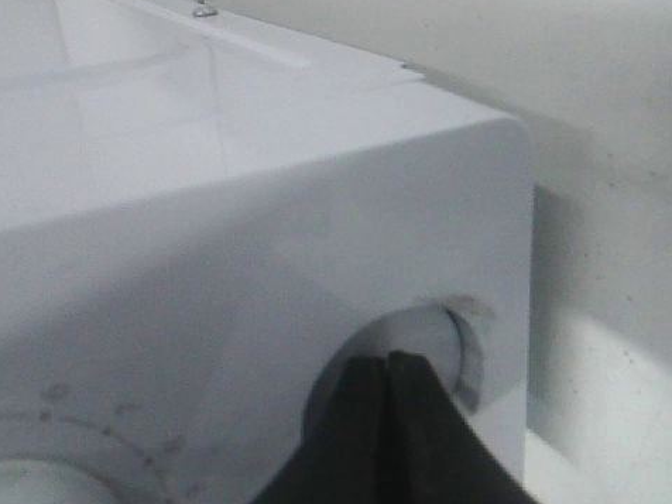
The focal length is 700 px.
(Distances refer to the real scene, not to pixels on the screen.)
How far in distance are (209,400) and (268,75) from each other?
79 mm

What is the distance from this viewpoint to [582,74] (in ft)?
0.407

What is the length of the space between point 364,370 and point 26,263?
50 millimetres

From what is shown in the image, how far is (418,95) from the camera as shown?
0.130 meters

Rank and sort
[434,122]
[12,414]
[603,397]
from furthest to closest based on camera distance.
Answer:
[603,397]
[434,122]
[12,414]

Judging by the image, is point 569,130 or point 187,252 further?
point 569,130

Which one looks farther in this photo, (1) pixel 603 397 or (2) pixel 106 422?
(1) pixel 603 397

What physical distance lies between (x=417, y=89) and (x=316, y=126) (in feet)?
0.092

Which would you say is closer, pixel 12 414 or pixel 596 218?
pixel 12 414

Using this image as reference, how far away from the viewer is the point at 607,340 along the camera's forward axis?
0.136 meters

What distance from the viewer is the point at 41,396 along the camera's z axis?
93 mm

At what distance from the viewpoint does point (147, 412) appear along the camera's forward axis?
0.100m

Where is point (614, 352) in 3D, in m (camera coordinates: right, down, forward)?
(0.054, 0.019, 0.135)

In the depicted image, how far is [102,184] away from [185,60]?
0.087 meters

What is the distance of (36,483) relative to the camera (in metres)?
0.091

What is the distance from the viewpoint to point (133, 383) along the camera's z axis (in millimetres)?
98

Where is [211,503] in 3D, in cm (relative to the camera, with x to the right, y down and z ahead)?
(-1.9, 3.8, 11.0)

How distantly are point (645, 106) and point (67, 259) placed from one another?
0.296 ft

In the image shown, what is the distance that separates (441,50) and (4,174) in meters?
0.100

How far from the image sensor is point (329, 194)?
0.102m

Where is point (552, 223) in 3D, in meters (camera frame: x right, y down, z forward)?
(0.044, -0.006, 0.142)

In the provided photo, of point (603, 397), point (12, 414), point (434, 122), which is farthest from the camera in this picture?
point (603, 397)

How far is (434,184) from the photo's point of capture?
10.9 cm
